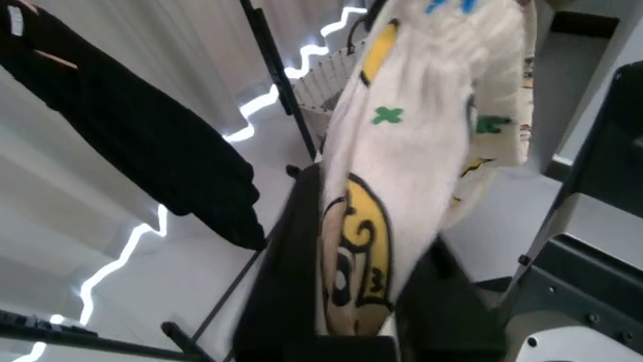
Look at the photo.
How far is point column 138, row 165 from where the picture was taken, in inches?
It's 23.8 in away.
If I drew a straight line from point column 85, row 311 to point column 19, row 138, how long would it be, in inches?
Best guess: 26.7 in.
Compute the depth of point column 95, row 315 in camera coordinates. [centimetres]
Somewhere near 122.5 cm.
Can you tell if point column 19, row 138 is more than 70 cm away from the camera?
yes
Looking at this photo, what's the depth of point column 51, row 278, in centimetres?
117.2 cm from the camera.
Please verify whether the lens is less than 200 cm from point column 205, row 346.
yes
